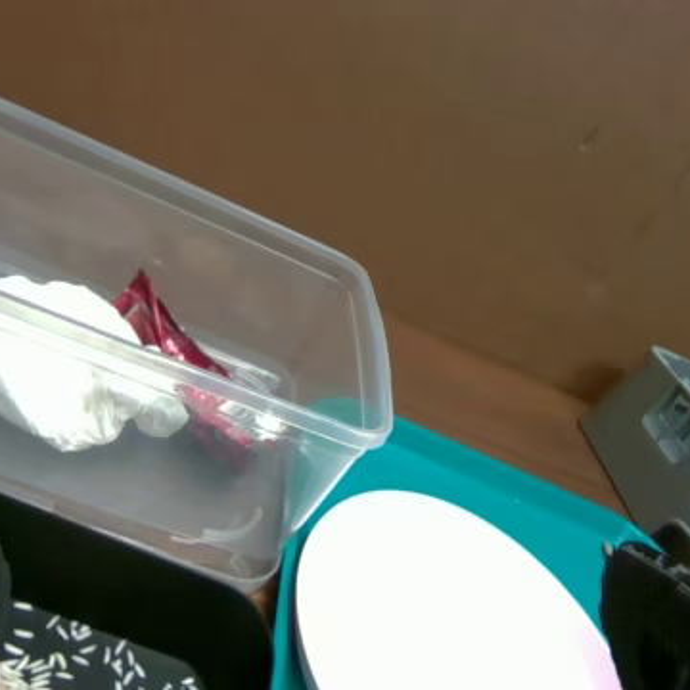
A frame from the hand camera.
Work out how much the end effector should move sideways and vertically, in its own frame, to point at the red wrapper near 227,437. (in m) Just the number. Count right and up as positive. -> -0.032, -0.070
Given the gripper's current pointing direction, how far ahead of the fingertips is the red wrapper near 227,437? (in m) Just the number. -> 0.138
